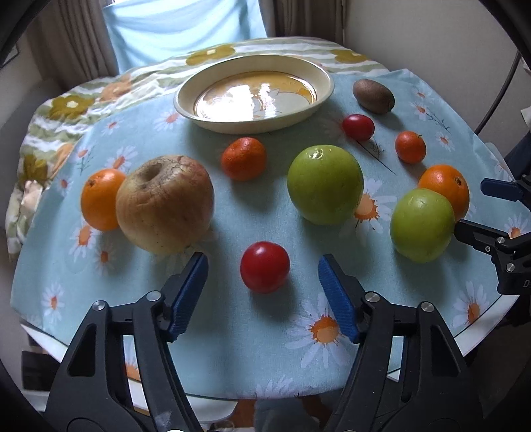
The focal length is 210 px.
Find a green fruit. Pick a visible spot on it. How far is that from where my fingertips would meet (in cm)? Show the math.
Where the fingertips would meet: pixel (264, 256), depth: about 13.1 cm
Green fruit: pixel (325, 177), depth: about 11.8 cm
Forward = object depth - fingertip depth = 11.8 - 13.1 = -1.3 cm
Right of the fingertips: about 3.7 cm
Down from the fingertips: about -5.0 cm
Distance = sqrt(forward^2 + right^2 + down^2) = sqrt((-1.3)^2 + 3.7^2 + (-5.0)^2) = 6.4 cm
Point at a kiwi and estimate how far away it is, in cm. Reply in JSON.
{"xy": [371, 95], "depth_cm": 20.5}
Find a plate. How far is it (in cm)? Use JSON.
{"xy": [259, 93], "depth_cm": 24.5}
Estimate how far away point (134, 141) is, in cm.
23.2
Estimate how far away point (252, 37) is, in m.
1.149
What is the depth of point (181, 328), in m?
0.067
